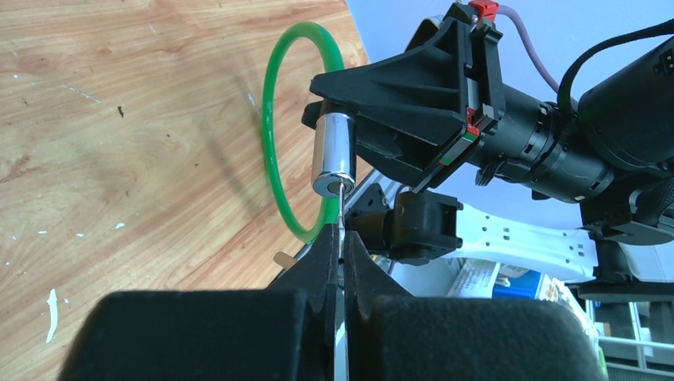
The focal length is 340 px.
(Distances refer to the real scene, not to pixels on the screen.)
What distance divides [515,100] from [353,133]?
11.1cm

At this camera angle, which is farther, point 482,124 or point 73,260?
point 73,260

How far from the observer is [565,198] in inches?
9.48

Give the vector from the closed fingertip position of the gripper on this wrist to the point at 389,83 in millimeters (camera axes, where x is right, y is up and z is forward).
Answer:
(26, 80, 42)

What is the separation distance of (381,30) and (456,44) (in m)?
0.455

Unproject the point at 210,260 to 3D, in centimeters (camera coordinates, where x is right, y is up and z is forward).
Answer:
(-12.6, -6.3, 32.3)

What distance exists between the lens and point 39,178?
9.13 inches

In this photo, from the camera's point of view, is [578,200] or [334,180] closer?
[334,180]

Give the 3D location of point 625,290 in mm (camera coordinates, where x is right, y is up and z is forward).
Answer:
(345, -119, 414)

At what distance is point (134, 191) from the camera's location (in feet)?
0.914

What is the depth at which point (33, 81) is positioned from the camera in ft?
0.775

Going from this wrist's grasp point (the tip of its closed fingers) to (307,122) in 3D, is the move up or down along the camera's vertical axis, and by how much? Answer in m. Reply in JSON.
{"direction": "up", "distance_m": 0.059}

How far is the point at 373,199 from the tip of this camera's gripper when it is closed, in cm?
39.6

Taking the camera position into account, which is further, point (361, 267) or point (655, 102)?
point (655, 102)

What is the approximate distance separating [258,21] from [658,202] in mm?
419

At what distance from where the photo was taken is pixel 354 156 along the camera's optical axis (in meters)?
0.164

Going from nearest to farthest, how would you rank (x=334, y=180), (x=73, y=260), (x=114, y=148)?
(x=334, y=180)
(x=73, y=260)
(x=114, y=148)

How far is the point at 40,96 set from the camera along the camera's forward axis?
23.8cm

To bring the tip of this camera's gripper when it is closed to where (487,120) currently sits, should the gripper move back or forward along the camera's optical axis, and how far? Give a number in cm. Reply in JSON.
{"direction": "forward", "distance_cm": 2.9}

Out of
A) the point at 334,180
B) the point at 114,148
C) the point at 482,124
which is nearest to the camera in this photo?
the point at 334,180

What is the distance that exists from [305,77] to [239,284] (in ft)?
0.923

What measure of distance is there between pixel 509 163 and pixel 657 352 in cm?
441.9

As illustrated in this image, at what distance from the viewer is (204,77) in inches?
13.47

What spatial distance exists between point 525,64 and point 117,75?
0.578 m

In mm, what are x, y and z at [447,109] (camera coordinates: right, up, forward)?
(58, 47, 190)

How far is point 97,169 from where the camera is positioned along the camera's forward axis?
10.22 inches

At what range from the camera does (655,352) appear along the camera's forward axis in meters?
3.223
